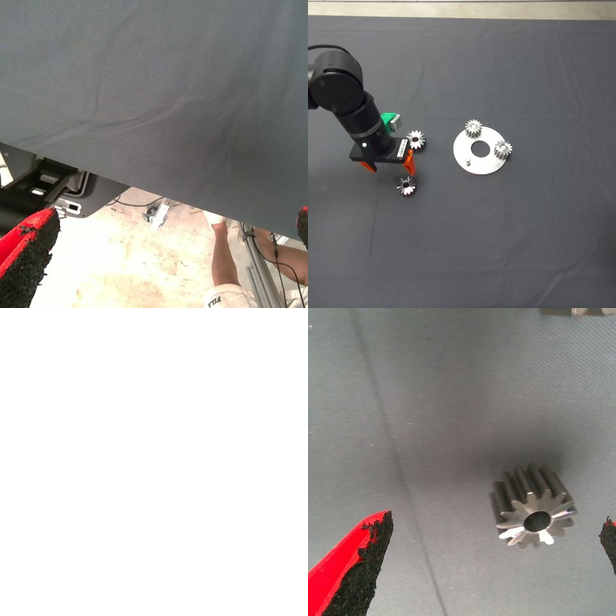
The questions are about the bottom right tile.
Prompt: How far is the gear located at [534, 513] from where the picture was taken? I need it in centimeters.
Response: Maybe 13.5 cm.

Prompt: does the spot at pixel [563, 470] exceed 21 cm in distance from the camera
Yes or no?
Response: No.

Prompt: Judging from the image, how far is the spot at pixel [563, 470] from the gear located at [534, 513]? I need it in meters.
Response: It comes to 0.032 m.

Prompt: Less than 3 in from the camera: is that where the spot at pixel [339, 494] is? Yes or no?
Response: No.

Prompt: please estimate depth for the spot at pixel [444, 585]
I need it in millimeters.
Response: Maybe 193 mm.

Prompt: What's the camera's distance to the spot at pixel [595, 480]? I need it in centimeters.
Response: The camera is 15.0 cm from the spot at pixel [595, 480].

